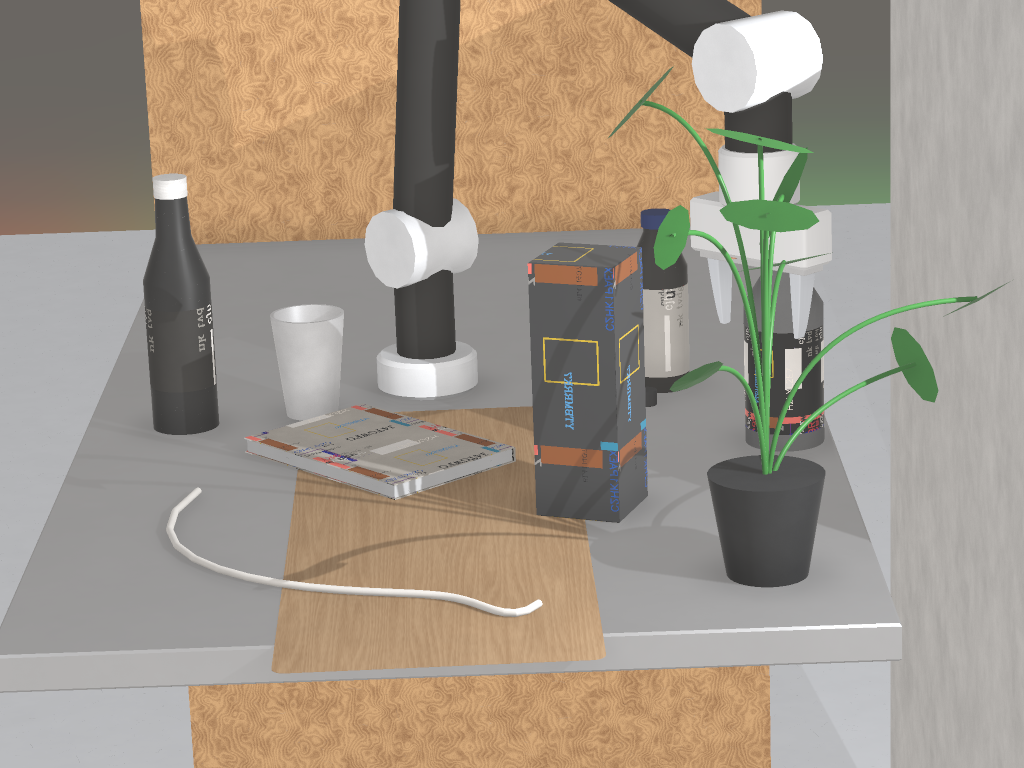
camera-to-surface at (798, 551) distance ... 2.28 m
distance from camera to the bottle at (179, 319) ... 2.69 m
range to the cup at (309, 357) ... 2.72 m
closest to lens, the surface at (539, 729) or the book at (380, 450) ... The book at (380, 450)
the surface at (149, 567) → the book at (380, 450) length ... 0.30 m
the surface at (149, 567) range from camera ... 2.38 m
